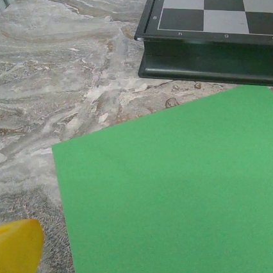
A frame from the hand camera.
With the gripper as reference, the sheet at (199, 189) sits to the right.
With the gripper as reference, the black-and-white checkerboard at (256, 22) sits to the right.
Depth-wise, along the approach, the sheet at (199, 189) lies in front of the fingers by 7 cm.
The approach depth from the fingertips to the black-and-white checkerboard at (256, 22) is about 18 cm.
